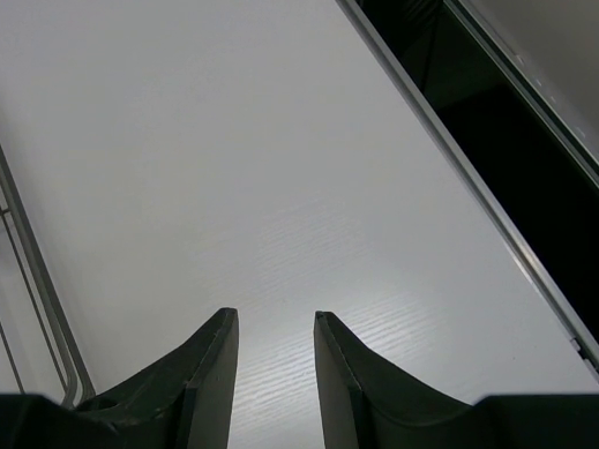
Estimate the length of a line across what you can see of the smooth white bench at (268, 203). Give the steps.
Physical size ~ 38.0 cm
Edges: (64, 308), (421, 125)
Size in pixels = sqrt((421 - 64)**2 + (308 - 125)**2) = 401 px
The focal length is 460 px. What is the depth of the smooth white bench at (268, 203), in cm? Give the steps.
Depth = focal length * physical size / size in pixels = 460 * 38.0 / 401 = 43.6 cm
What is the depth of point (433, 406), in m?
0.072
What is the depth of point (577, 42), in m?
0.516
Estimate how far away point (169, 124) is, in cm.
45.6
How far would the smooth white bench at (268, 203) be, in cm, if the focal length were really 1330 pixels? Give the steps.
Depth = focal length * physical size / size in pixels = 1330 * 38.0 / 401 = 126.0 cm
